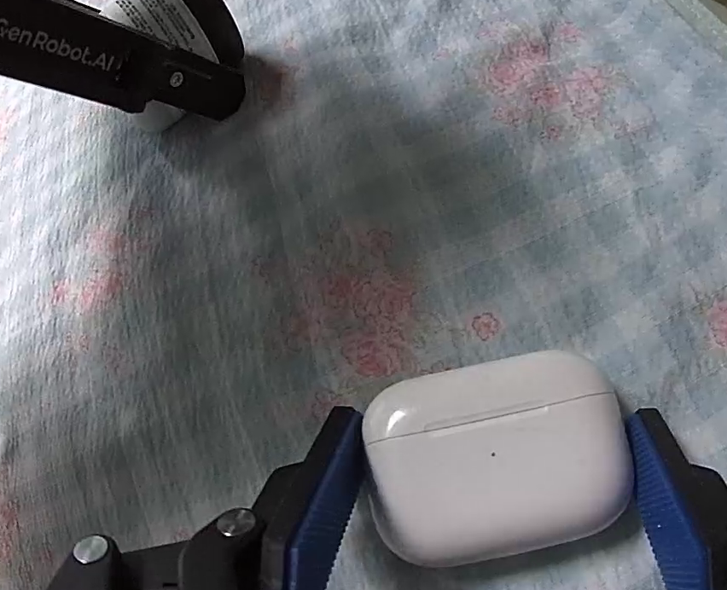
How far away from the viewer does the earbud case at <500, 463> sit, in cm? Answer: 9.6 cm
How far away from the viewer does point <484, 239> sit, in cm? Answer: 14.2 cm
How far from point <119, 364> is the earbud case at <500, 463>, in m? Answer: 0.118 m
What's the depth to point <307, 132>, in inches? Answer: 6.7 in
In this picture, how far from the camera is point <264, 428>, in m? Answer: 0.136 m
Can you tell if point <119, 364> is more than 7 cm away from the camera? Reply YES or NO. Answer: YES
